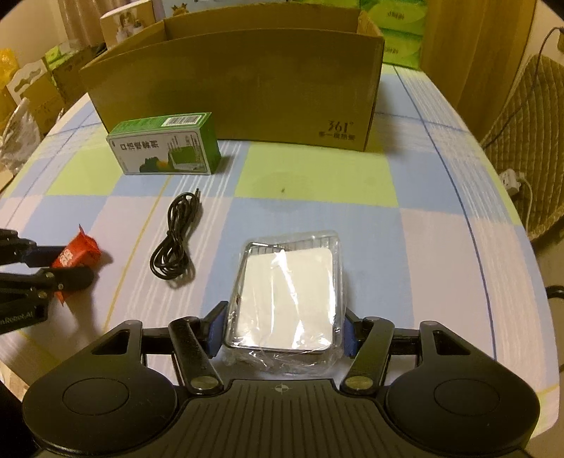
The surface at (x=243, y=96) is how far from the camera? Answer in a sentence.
The estimated depth of the surface at (x=243, y=96) from the camera is 8.9 inches.

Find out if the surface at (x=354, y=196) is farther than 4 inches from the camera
yes

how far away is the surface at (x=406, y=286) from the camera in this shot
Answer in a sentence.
The surface at (x=406, y=286) has a depth from the camera of 6.9 inches.

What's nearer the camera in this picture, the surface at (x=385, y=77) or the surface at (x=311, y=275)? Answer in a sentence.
Looking at the surface at (x=385, y=77) and the surface at (x=311, y=275), what sits nearer the lens is the surface at (x=311, y=275).

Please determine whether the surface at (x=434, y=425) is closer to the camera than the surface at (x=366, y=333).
yes

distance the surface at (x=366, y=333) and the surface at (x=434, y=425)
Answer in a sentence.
A string stretched from the surface at (x=366, y=333) to the surface at (x=434, y=425) would measure 2.2 inches.

